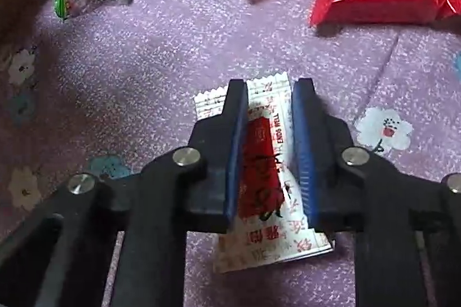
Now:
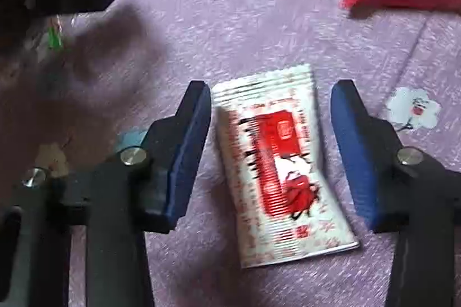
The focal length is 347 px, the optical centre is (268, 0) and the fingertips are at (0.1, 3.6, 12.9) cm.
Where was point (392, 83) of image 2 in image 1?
[361, 104]
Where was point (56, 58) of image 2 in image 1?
[26, 80]
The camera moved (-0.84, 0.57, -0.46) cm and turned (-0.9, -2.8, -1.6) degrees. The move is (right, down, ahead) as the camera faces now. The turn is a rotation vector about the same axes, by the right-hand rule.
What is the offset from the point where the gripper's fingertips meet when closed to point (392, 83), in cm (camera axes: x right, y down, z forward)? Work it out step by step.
Match in image 1: (361, 104)
Lens distortion: large, but it has little effect on this depth
Without the rotation = (361, 104) rotated by (0.9, 2.8, 1.6) degrees = (376, 102)
Parallax in y = 102 - 83 = 19 px
Pixels from centre = 102 - 0 = 102 px
Depth = (focal length * move down - pixels from centre * move ahead) / parallax = (347 * 0.57 - 102 * (-0.46)) / 19 = (197.79 - (-46.92)) / 19 = 244.71 / 19 = 12.9 cm
Right of the camera ~ 4.9 cm
Down from the camera ~ 3.3 cm
From the fingertips = (right, down, depth) - fingertips = (4.9, 3.3, 12.9) - (0.1, 3.6, 12.9) = (4.8, -0.3, 0.0) cm
If I closed now, would that point be between the fingertips? maybe
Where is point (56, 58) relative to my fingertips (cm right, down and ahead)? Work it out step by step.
Match in image 1: (26, 80)
Lens distortion: too large to triangulate
Depth by eye ~ 16.7 cm
Right of the camera ~ -11.9 cm
Down from the camera ~ 3.2 cm
From the fingertips = (right, down, depth) - fingertips = (-11.9, 3.2, 16.7) - (0.1, 3.6, 12.9) = (-12.0, -0.4, 3.8) cm
If I closed now, would that point be between the fingertips? no
